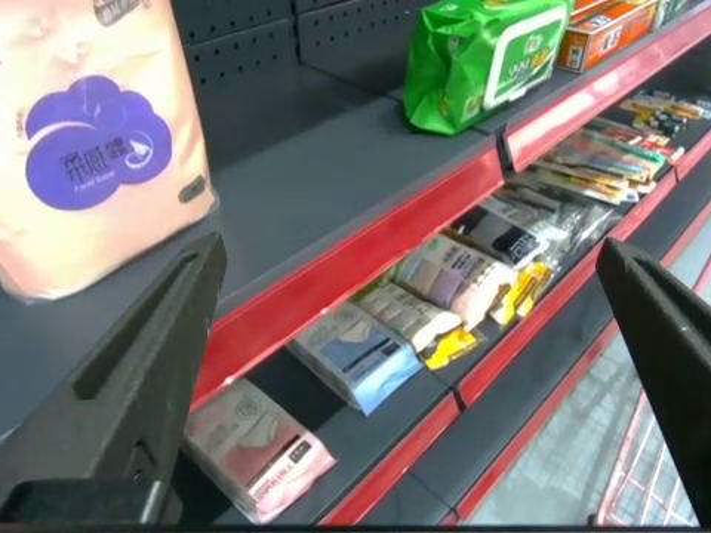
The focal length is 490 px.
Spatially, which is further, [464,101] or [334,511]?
[334,511]

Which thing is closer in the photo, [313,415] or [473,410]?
[313,415]

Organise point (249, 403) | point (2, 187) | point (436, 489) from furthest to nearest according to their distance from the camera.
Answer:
point (436, 489), point (249, 403), point (2, 187)

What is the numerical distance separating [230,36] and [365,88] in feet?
0.53

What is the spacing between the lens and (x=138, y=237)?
1.092ft

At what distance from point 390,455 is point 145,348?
2.069ft

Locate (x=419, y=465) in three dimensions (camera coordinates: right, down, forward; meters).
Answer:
(0.136, 0.423, 1.011)

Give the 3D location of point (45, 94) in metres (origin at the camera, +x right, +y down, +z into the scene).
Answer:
(-0.162, -0.090, 0.260)

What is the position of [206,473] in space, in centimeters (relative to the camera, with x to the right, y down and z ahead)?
(-19.6, 27.4, 64.4)

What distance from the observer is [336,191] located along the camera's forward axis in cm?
39.0

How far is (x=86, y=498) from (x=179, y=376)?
3.6 cm

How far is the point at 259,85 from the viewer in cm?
57.1

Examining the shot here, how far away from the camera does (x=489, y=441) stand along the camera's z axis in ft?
3.41

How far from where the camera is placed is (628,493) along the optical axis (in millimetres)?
1038

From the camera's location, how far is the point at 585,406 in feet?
3.98

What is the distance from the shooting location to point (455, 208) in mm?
425

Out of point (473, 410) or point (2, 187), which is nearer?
point (2, 187)

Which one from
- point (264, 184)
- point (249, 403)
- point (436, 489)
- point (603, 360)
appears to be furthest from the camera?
point (603, 360)

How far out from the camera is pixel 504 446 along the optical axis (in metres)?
1.03

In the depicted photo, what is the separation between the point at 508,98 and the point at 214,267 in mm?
418

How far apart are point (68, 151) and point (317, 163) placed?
0.20 m

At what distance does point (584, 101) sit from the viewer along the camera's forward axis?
530mm

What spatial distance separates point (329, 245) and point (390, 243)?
2.33 inches
